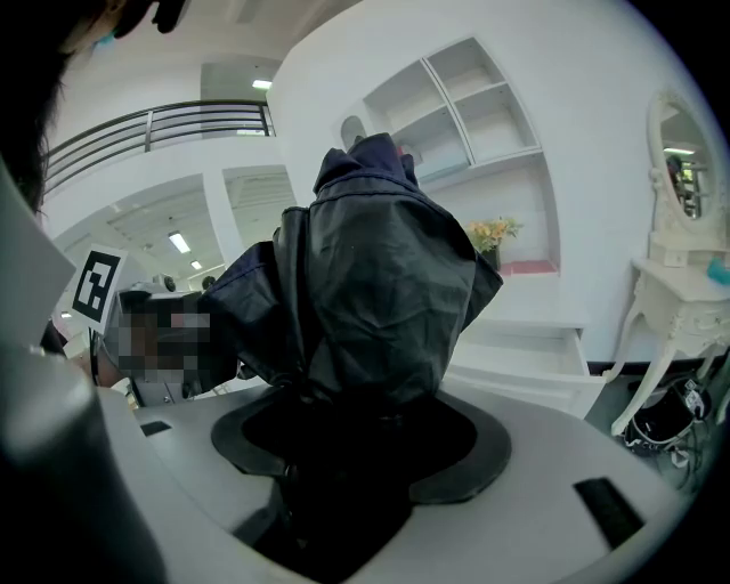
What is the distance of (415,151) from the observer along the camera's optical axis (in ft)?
2.700

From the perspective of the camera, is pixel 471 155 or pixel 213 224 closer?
pixel 471 155

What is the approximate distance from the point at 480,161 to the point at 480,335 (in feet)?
2.330

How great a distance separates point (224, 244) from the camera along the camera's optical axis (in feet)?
4.365

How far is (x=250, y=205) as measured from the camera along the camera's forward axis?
2398mm

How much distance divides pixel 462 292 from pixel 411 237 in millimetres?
37

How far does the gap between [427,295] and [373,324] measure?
1.04 inches

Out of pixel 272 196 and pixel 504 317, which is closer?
pixel 504 317

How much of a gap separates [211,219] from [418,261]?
199.2cm

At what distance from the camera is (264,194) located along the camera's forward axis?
2.258 metres

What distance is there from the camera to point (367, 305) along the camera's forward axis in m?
0.071

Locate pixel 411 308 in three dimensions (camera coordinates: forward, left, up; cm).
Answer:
(7.1, -1.9, -0.7)

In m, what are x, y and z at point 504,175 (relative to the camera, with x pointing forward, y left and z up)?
(0.637, -0.718, 0.608)

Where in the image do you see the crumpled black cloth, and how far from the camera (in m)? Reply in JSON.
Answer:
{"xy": [376, 285], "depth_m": 0.070}

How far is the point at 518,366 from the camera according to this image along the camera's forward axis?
0.376 m

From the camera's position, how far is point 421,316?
0.072m

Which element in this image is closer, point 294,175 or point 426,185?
point 426,185

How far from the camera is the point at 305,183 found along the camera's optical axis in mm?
1615
